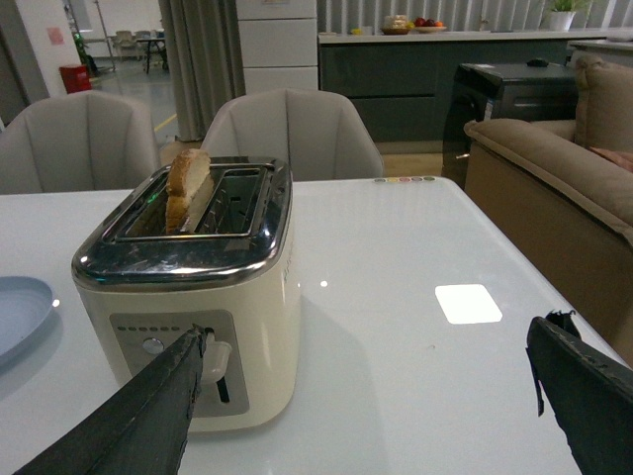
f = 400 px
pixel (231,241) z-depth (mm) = 284
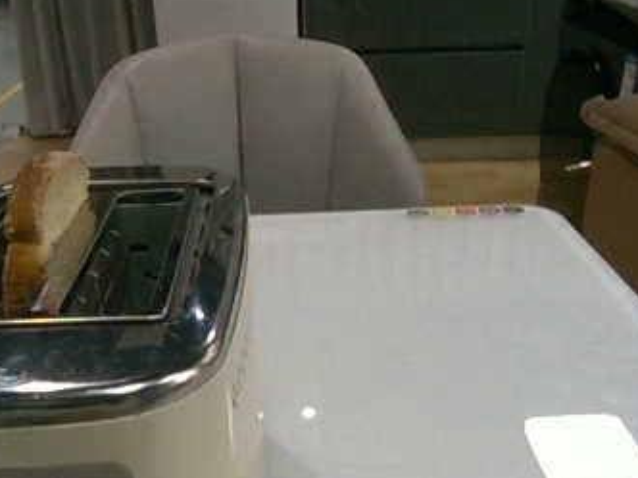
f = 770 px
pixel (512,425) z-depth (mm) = 540
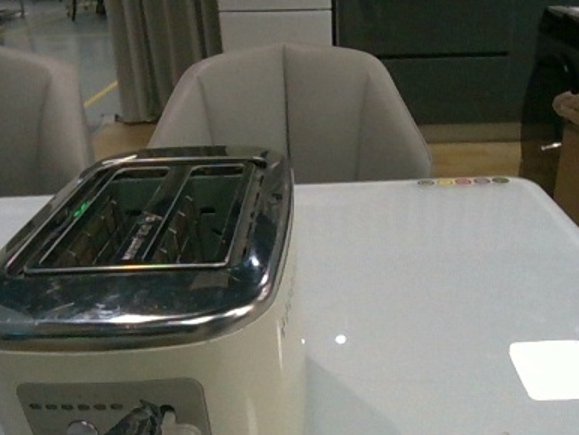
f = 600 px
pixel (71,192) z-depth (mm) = 398
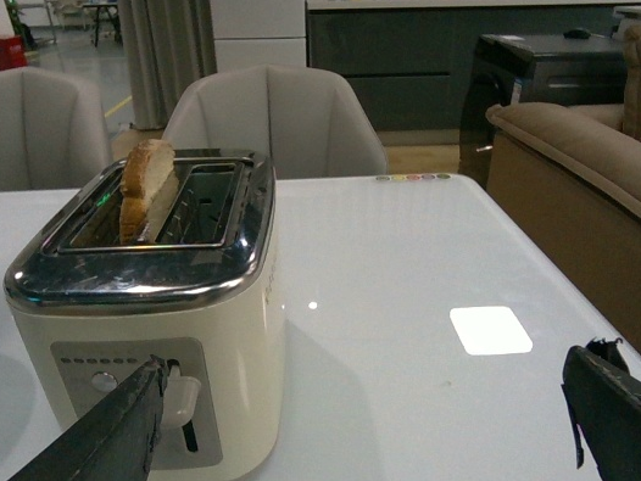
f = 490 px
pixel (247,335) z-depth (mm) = 287
